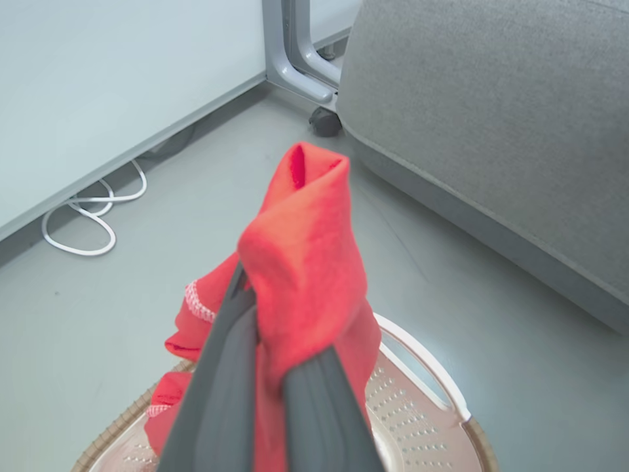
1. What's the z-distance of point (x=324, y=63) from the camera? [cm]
67.4 centimetres
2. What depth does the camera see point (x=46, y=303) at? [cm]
43.2 centimetres
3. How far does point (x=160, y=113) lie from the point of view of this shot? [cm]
50.9 centimetres
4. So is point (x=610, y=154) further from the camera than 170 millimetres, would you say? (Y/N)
Y
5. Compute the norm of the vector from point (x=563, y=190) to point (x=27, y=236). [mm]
755 millimetres
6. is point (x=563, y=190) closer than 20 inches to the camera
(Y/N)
Y
